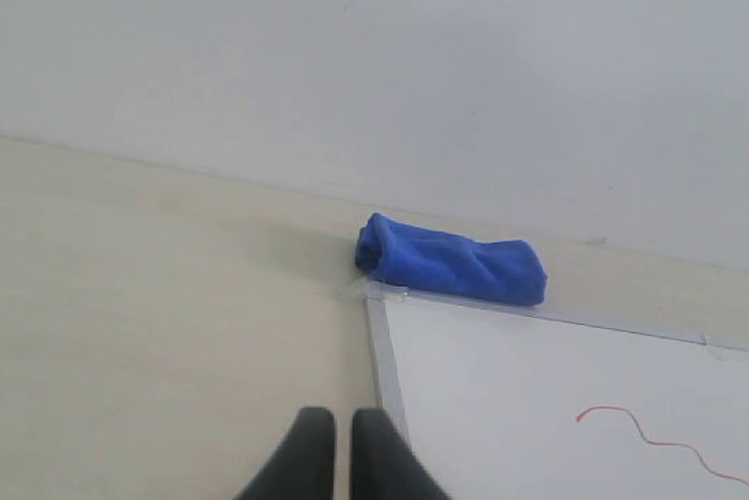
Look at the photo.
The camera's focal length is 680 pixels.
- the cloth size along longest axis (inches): 6.2
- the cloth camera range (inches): 22.1
